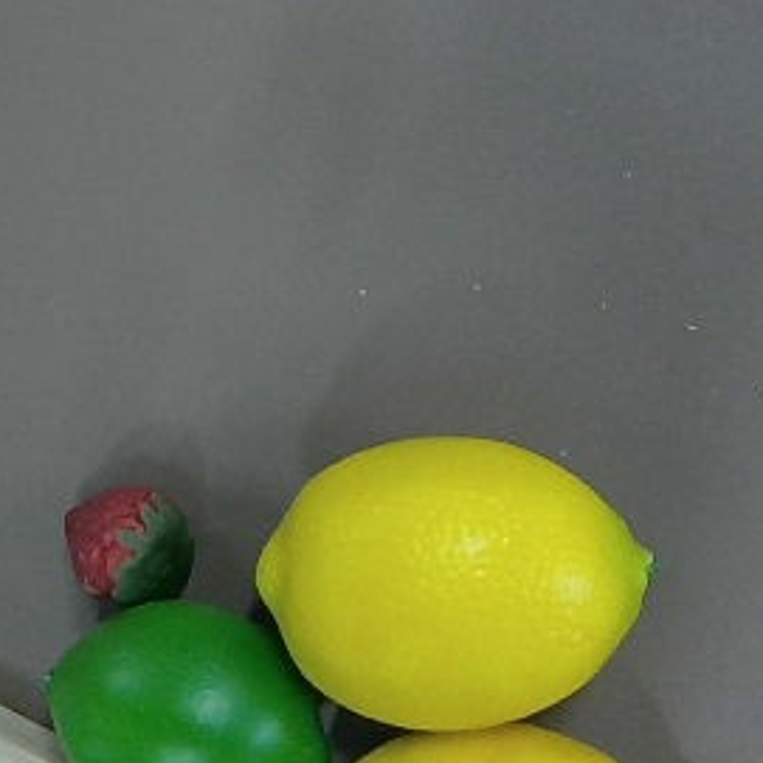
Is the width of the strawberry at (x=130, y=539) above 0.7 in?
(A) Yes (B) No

A

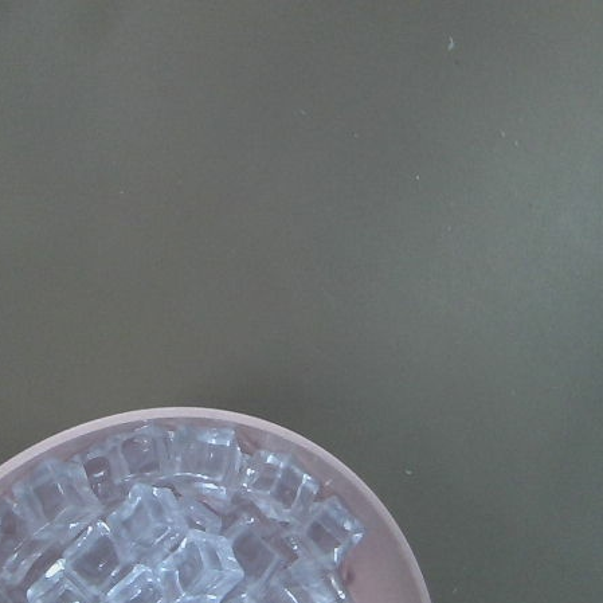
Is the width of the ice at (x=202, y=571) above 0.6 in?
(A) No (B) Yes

B

